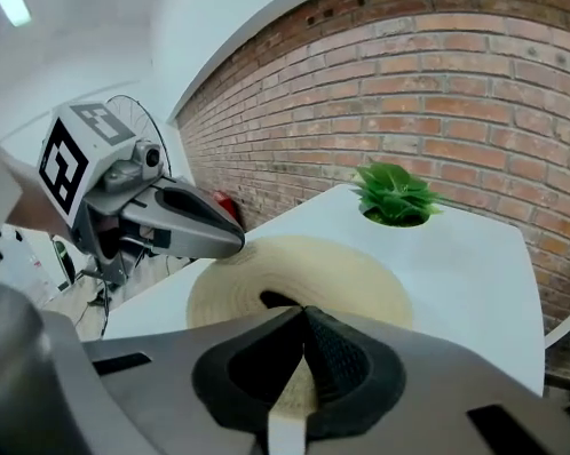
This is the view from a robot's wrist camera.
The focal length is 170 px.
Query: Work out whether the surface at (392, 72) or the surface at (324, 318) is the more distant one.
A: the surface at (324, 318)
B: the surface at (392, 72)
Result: B
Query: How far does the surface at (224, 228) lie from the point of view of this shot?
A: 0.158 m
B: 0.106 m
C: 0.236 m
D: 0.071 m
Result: A
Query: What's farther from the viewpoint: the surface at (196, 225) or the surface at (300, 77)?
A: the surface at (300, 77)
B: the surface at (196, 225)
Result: A
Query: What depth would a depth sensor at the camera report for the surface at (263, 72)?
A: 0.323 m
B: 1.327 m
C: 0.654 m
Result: C
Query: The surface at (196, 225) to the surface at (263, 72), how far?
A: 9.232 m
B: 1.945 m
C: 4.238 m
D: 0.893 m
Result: D
